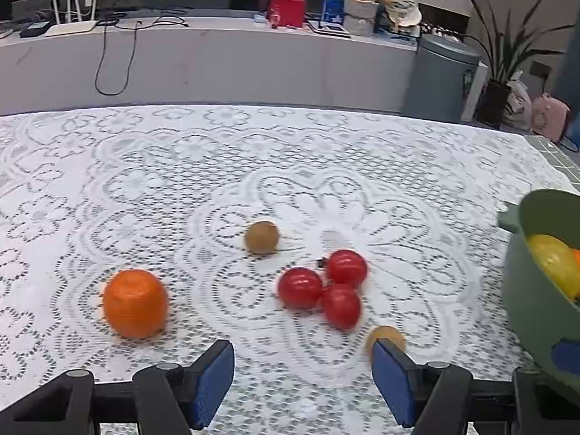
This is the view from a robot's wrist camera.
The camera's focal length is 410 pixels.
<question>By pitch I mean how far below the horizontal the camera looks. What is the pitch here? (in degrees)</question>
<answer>37 deg</answer>
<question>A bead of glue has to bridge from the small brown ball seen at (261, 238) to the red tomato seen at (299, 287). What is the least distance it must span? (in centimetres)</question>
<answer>3.8 cm</answer>
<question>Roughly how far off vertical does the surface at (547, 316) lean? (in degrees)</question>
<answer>13 deg</answer>
